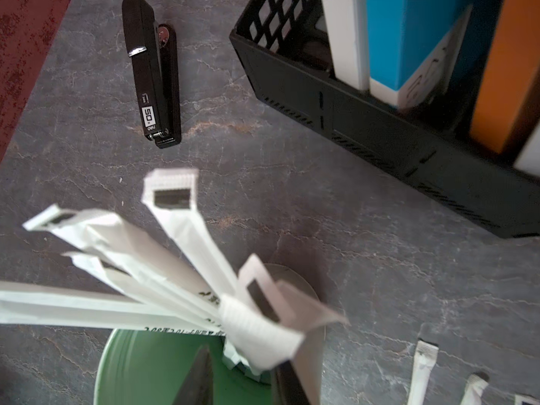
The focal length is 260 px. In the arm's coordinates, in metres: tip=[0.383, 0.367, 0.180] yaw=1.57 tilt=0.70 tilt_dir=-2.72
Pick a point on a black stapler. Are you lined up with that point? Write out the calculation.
Black stapler: at (150, 40)
Where the gripper would land if it went straight down: (299, 303)
Error right in the picture ≈ -0.147 m
Error up in the picture ≈ 0.258 m
Picture right, in the arm's axes = (cos(yaw), sin(yaw)) = (cos(1.57), sin(1.57)) = (0.001, 1.000)
Picture up, in the arm's axes = (-sin(yaw), cos(yaw)) = (-1.000, 0.001)
Move = error right × picture right + error up × picture up = -0.147 × (0.001, 1.000) + 0.258 × (-1.000, 0.001) = (-0.258, -0.147) m
Goal = tip + move = (0.383, 0.367) + (-0.258, -0.147) = (0.125, 0.220) m
Distance to move = √((-0.258)² + (-0.147)²) = 0.297 m
Lined up (within 0.02 m)? 0.297 ≥ 0.02, so no
